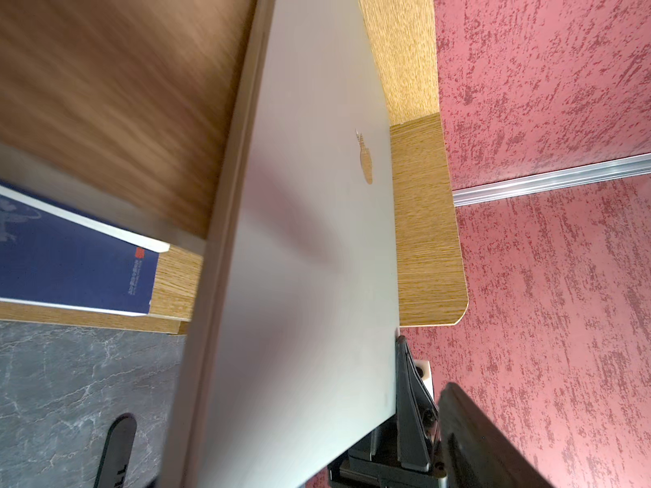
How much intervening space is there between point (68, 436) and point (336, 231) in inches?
14.76

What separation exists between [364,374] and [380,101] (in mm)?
255

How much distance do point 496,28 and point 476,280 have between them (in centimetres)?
54.5

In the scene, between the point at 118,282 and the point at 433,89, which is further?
the point at 433,89

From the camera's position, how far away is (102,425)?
334 millimetres

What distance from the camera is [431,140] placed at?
0.336 metres

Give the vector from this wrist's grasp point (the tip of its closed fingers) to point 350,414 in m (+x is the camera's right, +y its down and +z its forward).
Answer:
(0.004, 0.023, 0.030)

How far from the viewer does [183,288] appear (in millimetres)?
244

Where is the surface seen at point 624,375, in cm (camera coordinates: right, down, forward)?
(64.6, 26.5, 53.7)

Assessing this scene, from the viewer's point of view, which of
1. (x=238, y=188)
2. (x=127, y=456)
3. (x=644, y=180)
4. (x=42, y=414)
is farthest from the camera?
(x=644, y=180)

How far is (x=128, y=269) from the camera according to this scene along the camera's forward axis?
0.193m

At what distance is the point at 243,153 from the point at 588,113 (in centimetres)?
67.1

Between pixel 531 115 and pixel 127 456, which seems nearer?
pixel 127 456

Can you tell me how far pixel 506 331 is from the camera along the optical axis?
647 mm

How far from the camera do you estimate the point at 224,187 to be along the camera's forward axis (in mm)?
74

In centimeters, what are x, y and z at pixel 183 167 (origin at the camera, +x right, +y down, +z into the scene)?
(-3.3, -1.7, 6.8)

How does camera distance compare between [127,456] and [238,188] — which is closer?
[238,188]

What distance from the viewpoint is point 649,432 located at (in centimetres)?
50.2

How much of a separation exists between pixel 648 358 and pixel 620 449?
18.7 cm

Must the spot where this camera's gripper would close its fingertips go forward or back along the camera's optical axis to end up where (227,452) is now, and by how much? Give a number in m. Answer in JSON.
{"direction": "back", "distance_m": 0.036}

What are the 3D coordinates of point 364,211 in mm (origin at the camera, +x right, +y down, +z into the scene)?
(27, -20, 181)

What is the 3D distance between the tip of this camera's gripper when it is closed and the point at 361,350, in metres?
0.052

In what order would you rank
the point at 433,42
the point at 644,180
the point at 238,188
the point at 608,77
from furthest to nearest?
the point at 644,180 > the point at 608,77 > the point at 433,42 > the point at 238,188

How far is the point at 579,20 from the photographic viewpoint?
12.46 inches

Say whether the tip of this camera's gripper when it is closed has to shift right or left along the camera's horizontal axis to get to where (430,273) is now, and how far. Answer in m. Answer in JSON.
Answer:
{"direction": "right", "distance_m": 0.109}

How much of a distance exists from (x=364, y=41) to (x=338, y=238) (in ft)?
0.659

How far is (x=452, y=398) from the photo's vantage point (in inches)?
3.21
